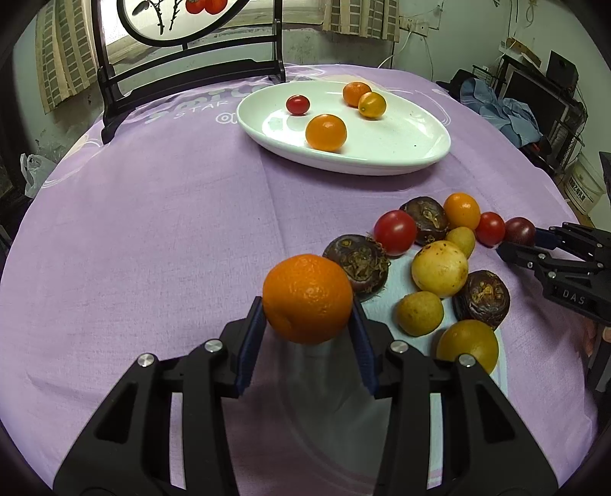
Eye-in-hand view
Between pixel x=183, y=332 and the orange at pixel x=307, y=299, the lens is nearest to the orange at pixel x=307, y=299.
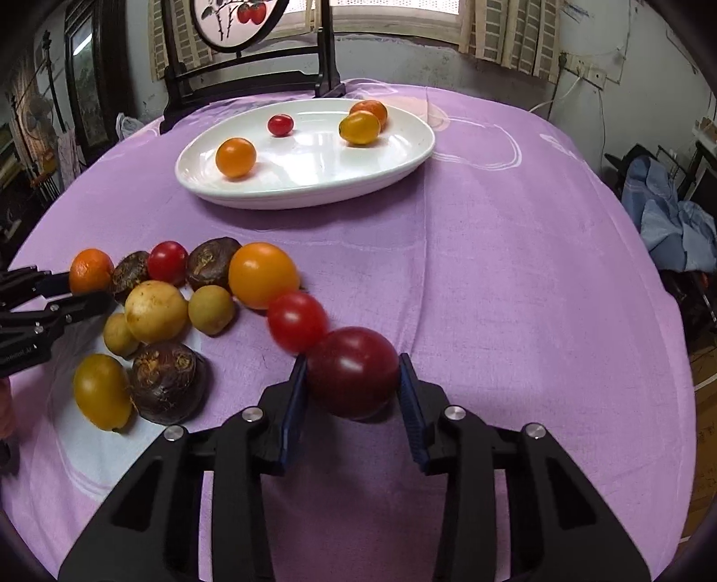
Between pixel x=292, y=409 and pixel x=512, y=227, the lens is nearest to pixel x=292, y=409.
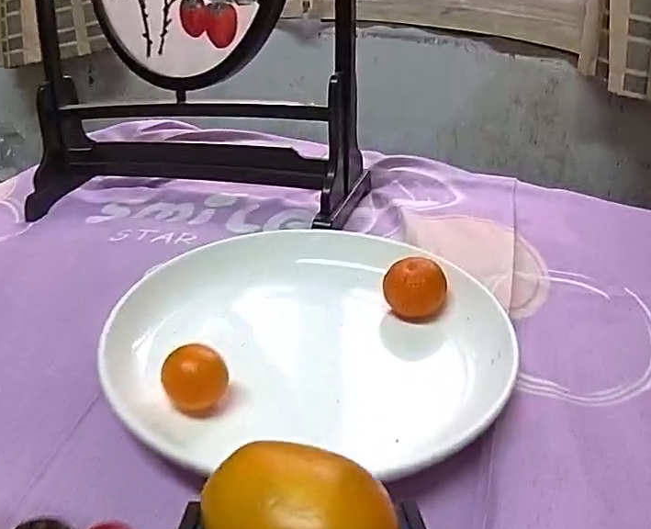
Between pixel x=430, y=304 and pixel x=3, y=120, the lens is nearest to pixel x=430, y=304.
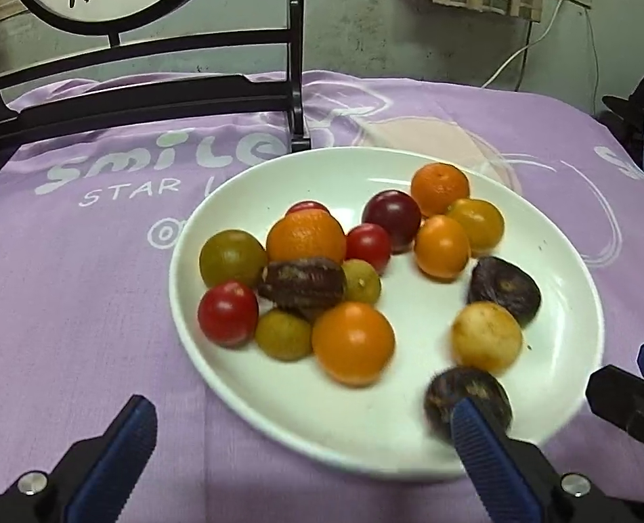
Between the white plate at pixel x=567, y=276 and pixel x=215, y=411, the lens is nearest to pixel x=215, y=411.
